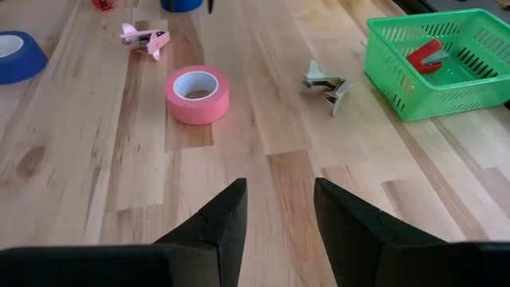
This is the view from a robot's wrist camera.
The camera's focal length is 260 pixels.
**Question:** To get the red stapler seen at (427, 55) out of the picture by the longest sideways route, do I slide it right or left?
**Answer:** left

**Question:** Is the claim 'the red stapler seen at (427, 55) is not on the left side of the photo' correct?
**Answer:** yes

